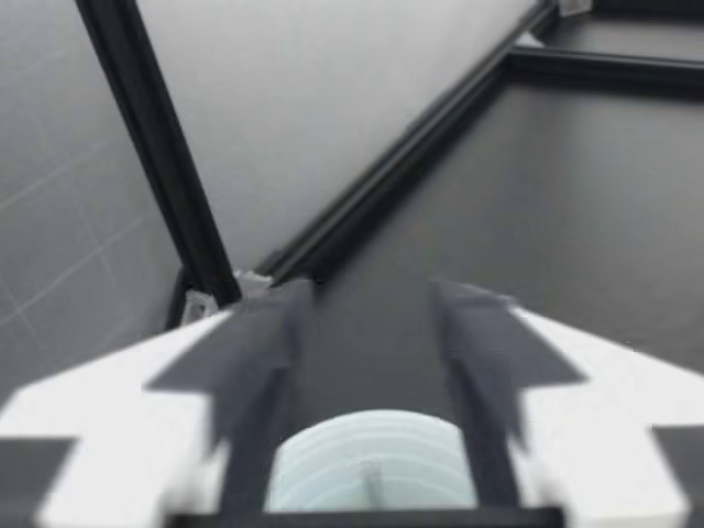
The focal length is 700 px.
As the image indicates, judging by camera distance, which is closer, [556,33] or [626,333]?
[626,333]

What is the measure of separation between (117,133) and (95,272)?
7.5 centimetres

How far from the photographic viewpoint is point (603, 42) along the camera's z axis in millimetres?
689

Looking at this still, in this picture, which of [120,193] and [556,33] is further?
[556,33]

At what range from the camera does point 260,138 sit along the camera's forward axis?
0.450m

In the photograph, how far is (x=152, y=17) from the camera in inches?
14.10

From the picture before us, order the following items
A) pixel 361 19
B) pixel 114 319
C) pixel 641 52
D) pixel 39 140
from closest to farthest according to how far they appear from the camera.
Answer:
pixel 39 140 < pixel 114 319 < pixel 361 19 < pixel 641 52

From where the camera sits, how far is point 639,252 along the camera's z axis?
43.8 centimetres

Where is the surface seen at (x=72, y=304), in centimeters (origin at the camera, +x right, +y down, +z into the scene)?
(-15.9, 2.3, 36.9)

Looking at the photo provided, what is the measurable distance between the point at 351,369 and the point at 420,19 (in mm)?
314

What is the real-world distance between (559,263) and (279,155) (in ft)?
0.641

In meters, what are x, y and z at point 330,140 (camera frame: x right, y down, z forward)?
(-0.032, -0.088, 0.511)

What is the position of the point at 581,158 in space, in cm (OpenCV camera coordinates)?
(15.8, -7.7, 53.3)

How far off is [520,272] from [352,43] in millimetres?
206

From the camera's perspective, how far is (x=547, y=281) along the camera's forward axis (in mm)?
431

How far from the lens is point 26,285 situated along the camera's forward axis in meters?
0.345

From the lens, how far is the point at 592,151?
1.766 ft

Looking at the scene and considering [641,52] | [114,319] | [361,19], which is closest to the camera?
[114,319]

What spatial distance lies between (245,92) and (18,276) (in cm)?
17.1

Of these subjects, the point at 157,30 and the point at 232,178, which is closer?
the point at 157,30

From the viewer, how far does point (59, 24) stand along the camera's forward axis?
12.86 inches

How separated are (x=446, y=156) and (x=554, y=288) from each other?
18.4cm

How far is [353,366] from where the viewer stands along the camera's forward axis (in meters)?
0.403
